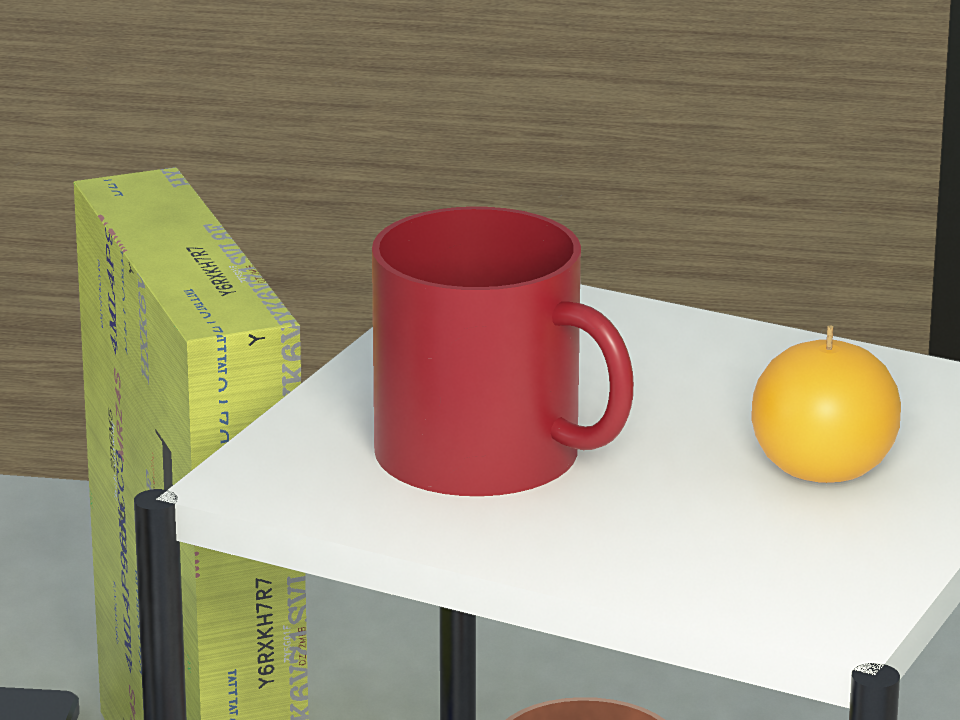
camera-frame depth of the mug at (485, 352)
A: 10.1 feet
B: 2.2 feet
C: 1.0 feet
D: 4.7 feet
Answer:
D: 4.7 feet
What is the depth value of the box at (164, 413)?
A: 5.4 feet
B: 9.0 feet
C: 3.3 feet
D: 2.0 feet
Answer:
A: 5.4 feet
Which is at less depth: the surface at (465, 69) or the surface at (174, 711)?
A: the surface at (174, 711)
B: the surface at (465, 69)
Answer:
A: the surface at (174, 711)
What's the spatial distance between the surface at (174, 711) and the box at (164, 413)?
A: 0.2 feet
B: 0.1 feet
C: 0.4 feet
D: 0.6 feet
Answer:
D: 0.6 feet
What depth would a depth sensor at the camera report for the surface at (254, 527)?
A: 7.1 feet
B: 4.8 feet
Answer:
B: 4.8 feet
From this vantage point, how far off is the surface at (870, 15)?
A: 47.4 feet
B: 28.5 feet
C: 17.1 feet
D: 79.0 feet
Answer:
C: 17.1 feet
